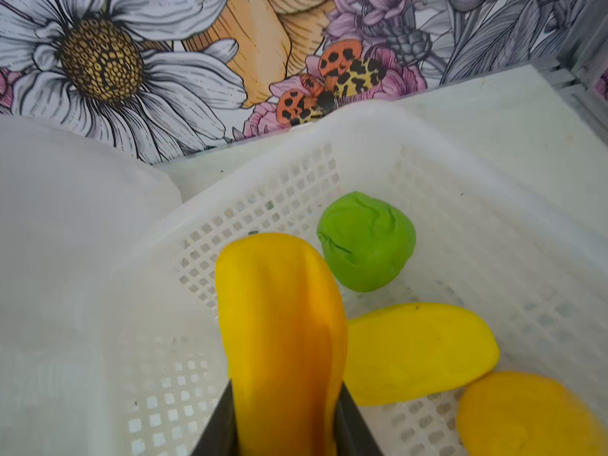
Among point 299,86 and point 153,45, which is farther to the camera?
point 299,86

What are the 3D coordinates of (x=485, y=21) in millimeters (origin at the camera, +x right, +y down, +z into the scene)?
(208, -223, 324)

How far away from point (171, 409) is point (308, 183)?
186 mm

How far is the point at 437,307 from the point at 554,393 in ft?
0.206

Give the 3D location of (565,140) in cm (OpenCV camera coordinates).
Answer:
(26.1, -8.2, 28.0)

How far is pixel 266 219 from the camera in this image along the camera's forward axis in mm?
218

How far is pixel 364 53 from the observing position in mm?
332

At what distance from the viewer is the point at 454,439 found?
0.179 m

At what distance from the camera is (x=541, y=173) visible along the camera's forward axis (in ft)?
0.876

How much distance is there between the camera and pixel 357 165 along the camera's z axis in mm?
216

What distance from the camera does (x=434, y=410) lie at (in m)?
0.189

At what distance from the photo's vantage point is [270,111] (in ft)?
1.236

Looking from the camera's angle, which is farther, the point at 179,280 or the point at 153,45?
the point at 153,45

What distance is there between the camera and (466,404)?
15.3 centimetres

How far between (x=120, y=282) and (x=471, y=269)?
0.815 feet

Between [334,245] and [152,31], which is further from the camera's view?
[152,31]

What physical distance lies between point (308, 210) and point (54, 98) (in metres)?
0.369
